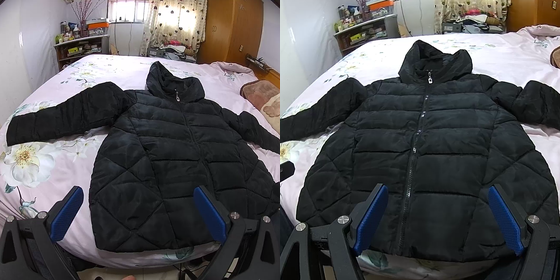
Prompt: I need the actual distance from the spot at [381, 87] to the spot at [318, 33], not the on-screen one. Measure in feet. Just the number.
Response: 5.2

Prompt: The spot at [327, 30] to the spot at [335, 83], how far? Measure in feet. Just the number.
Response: 4.6

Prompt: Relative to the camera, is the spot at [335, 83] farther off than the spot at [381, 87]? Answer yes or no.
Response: Yes.

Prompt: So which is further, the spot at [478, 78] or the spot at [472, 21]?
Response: spot at [472, 21]

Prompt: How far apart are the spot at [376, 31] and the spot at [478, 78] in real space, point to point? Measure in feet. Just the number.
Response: 5.6

